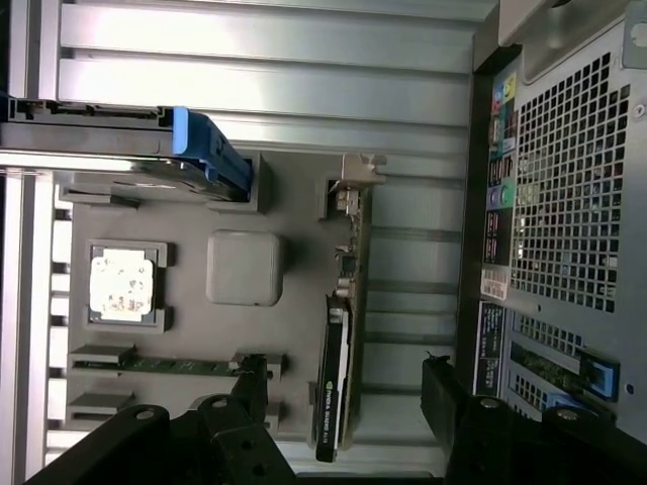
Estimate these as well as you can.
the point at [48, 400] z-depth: 12 in
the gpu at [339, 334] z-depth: 9 in
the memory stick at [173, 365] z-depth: 11 in
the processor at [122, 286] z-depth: 11 in
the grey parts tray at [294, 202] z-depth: 12 in
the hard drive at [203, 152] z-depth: 6 in
